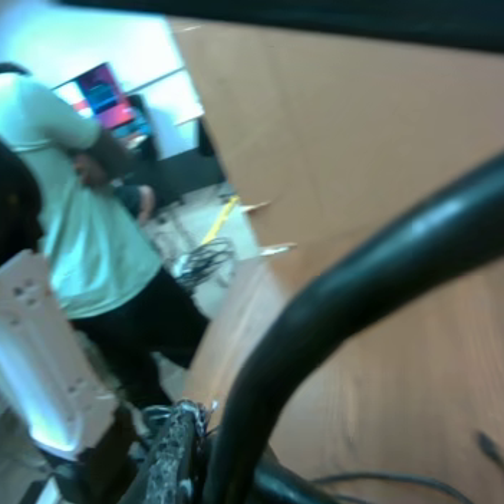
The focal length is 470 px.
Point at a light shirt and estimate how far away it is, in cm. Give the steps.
Pixel: (105, 263)
Edge pixels: (10, 73), (123, 302)
Size in the image = sqrt((123 - 10)^2 + (302 - 73)^2) = 255 px
Actual size ≈ 60.0 cm
Distance from the camera = focal length * actual size / size in the image = 470 * 60.0 / 255 = 110.6 cm
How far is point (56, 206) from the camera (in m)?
1.13
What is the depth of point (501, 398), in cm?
47.2
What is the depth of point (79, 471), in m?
0.42
